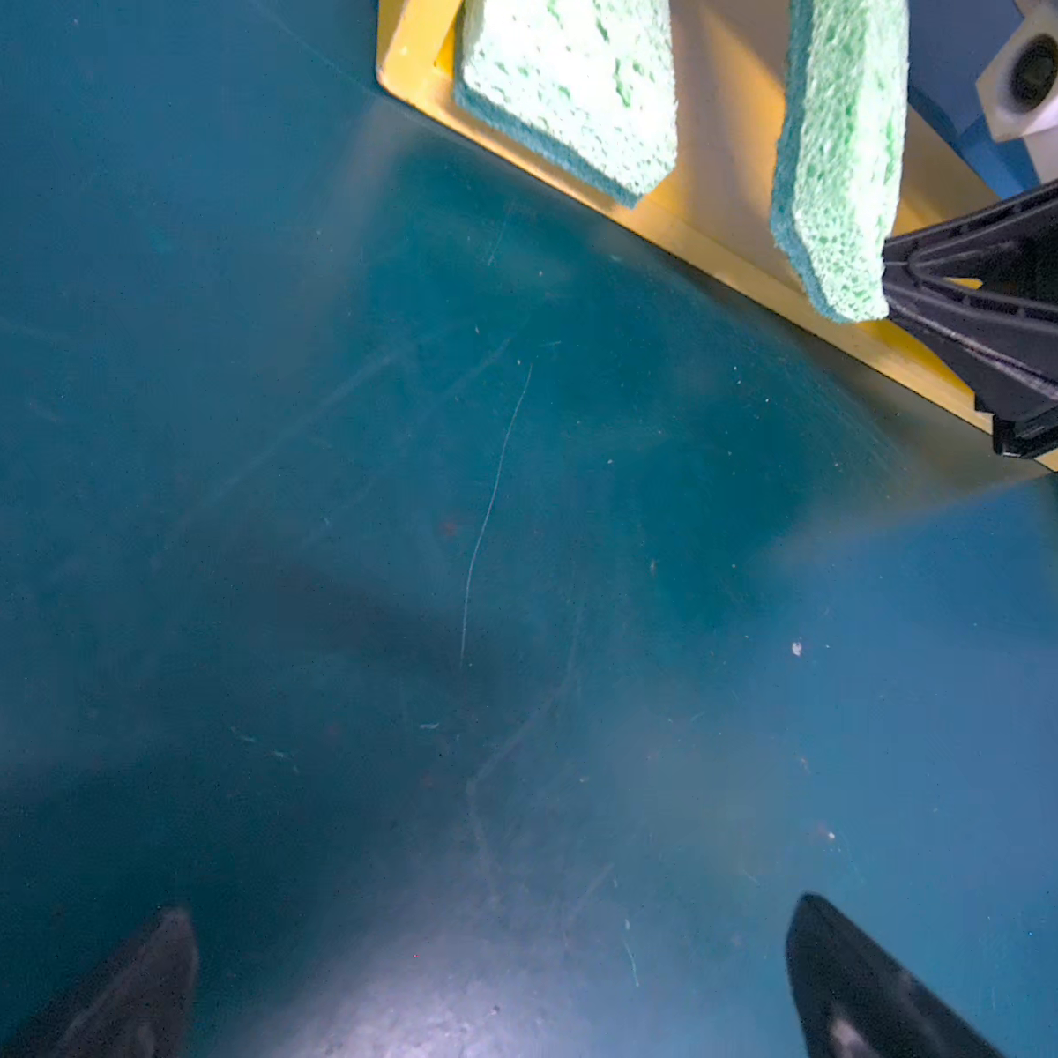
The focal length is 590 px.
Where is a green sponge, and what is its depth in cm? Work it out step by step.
Pixel: (846, 78)
Endpoints: (777, 152), (900, 163)
Apparent size = √((900 − 777)² + (163 − 152)²) = 123 px
True size ≈ 3.6 cm
Depth = focal length × true size ÷ apparent size = 590 × 3.6 ÷ 123 = 17.3 cm
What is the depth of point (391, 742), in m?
0.13
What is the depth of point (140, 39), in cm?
13.5
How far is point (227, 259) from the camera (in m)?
0.14
